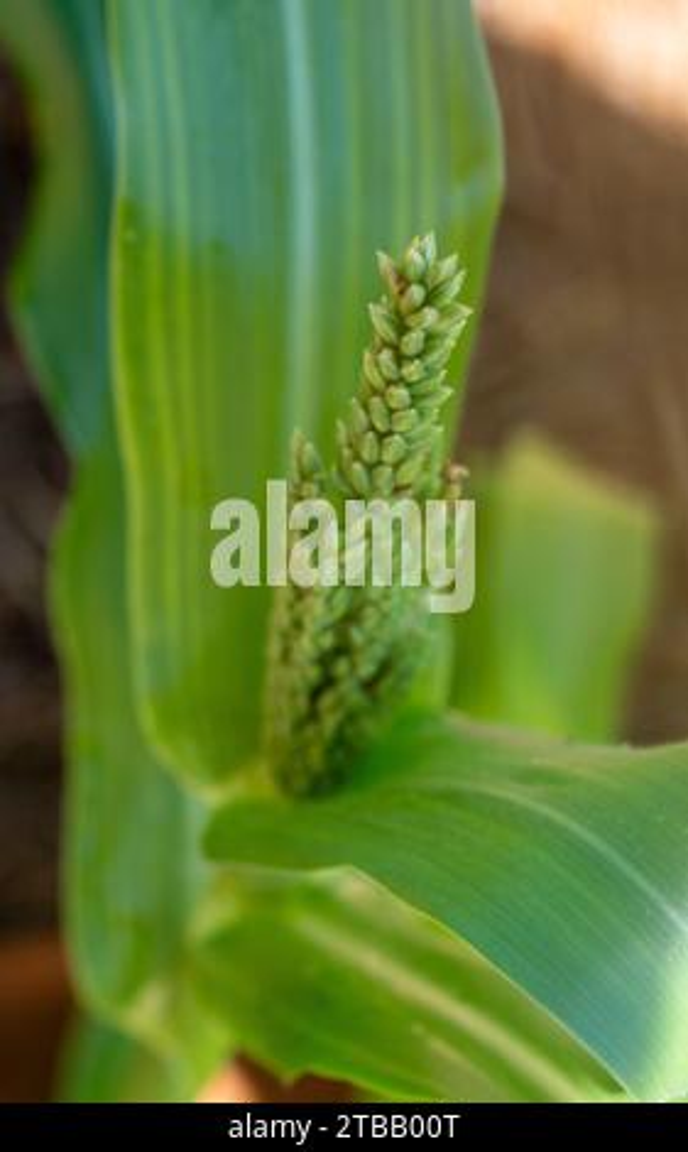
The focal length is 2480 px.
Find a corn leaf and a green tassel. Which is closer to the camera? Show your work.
Corn leaf: at (554, 596), depth ≈ 74.1 cm
Green tassel: at (373, 462), depth ≈ 47.3 cm
Comparison: 47.3 < 74.1
Closer to the camera: green tassel
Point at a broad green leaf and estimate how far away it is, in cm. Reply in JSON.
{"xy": [123, 807], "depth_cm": 63.2}
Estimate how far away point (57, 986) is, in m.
0.798
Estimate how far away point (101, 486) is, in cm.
61.7
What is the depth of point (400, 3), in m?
0.513
